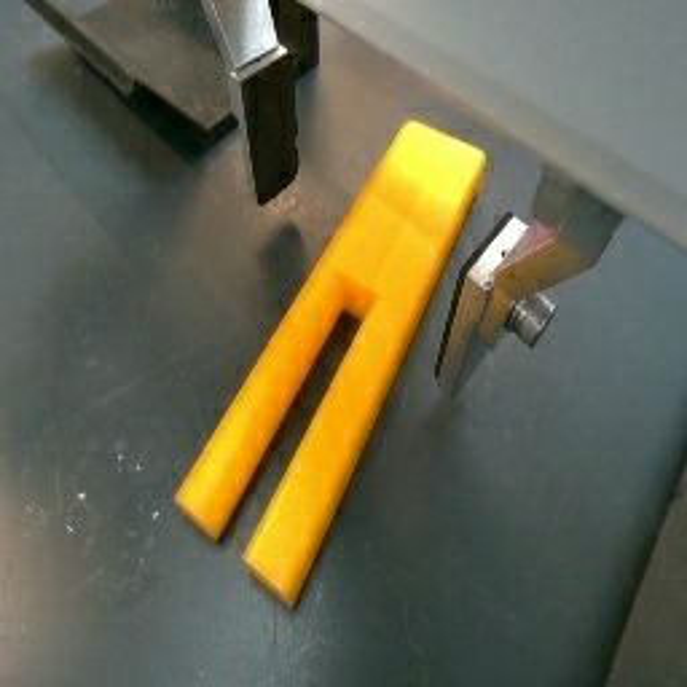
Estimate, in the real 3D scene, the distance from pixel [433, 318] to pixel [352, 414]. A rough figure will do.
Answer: 5 cm
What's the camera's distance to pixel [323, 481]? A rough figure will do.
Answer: 11 cm
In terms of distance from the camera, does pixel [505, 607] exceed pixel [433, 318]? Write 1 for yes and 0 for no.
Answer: 0
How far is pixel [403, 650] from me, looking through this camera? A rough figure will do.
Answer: 11 cm
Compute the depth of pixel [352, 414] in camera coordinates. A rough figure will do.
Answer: 12 cm
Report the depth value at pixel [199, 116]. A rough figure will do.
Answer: 20 cm
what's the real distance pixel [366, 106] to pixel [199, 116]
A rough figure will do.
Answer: 8 cm
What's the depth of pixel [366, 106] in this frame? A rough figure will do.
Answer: 21 cm
